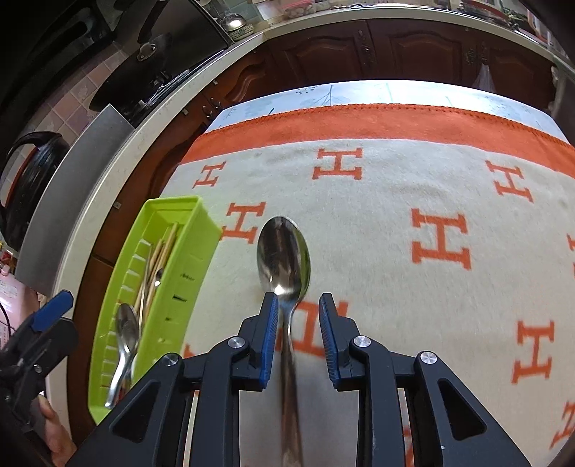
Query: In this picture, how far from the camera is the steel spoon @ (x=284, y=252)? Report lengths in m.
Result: Around 0.144 m
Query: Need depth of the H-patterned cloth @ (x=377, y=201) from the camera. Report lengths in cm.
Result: Around 16.5 cm
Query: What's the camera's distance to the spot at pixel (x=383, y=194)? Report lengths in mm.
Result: Around 166 mm
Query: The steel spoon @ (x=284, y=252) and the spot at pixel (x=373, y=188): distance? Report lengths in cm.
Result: Around 9.3 cm
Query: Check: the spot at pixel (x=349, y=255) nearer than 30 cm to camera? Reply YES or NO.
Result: YES
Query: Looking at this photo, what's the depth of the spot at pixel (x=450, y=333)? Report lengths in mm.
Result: Around 106 mm
